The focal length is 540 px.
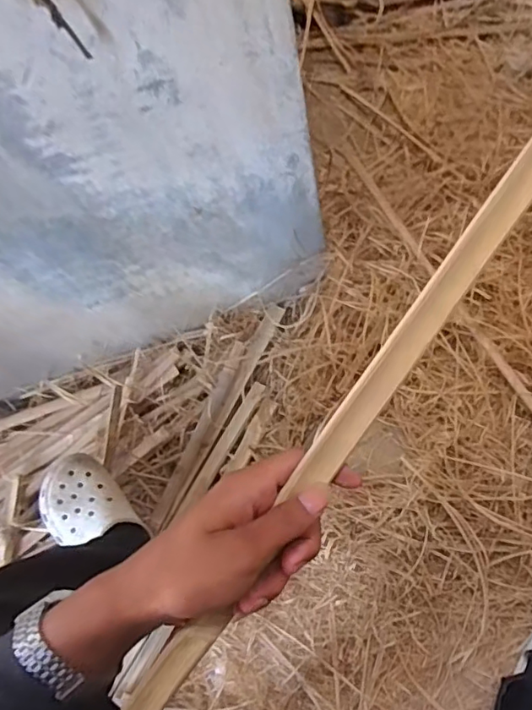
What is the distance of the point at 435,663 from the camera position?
2.211 ft

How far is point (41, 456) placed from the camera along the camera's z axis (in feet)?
2.988

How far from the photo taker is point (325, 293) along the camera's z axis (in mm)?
849

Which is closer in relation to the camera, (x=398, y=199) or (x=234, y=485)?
(x=234, y=485)

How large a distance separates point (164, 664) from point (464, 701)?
579mm

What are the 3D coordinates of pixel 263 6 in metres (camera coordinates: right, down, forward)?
(0.007, -0.295, 0.555)

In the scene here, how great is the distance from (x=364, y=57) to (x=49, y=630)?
4.023 feet

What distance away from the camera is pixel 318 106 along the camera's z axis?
117.5 cm

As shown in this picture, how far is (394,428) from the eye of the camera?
79.6cm

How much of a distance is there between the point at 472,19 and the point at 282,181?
76.9 centimetres

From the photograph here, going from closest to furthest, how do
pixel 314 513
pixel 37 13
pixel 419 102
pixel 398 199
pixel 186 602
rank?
pixel 186 602 → pixel 314 513 → pixel 37 13 → pixel 398 199 → pixel 419 102

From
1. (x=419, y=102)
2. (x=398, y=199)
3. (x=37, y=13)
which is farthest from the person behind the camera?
(x=419, y=102)

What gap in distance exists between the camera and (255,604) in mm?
290

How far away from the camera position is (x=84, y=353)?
93.0cm

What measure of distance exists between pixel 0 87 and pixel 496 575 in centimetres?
77.2

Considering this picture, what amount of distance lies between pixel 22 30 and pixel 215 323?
0.465 meters

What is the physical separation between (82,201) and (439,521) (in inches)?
23.24

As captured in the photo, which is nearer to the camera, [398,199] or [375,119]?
[398,199]

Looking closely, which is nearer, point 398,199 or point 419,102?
point 398,199

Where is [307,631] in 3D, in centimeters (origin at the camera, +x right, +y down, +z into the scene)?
(6.1, 40.8, 73.2)

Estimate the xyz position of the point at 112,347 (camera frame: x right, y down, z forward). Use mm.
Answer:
(-234, 3, 943)

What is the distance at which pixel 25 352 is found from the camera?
91.5 cm

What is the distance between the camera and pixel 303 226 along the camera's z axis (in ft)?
2.679
